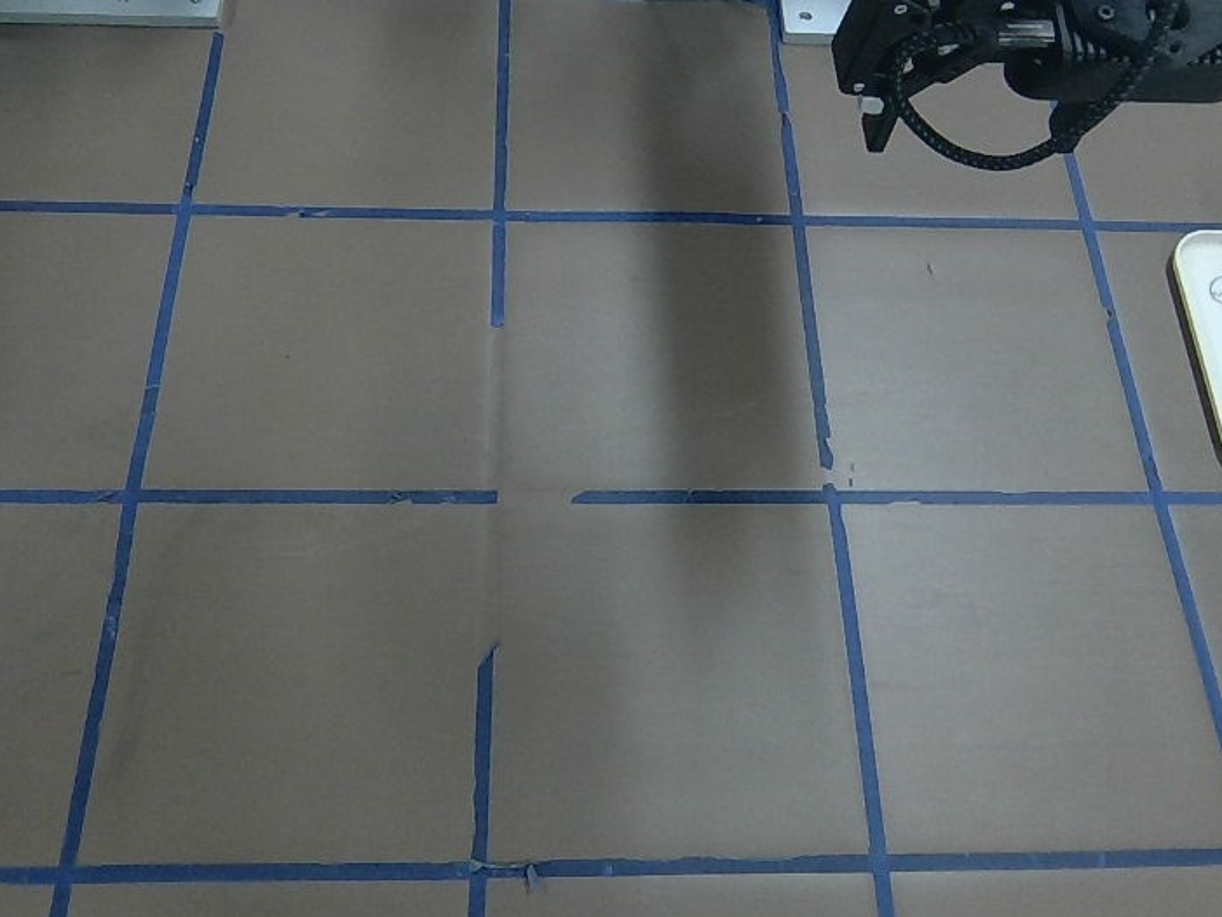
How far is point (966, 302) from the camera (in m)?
0.951
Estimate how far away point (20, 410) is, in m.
0.869
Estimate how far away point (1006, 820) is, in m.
0.763
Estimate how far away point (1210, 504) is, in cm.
87.4
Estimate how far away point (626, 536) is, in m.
0.841
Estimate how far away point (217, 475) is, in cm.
85.2
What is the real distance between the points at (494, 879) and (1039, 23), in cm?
58.2
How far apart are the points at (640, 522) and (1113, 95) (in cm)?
51.1
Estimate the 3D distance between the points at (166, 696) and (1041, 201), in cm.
75.8
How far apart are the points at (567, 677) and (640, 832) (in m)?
0.105
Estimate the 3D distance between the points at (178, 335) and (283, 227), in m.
0.117
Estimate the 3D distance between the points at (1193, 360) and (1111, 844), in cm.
37.1
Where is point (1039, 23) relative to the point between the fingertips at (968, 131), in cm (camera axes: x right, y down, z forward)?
-2.8, -1.1, -16.9
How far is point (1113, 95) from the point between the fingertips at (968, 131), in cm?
17.4
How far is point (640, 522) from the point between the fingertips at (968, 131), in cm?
38.2
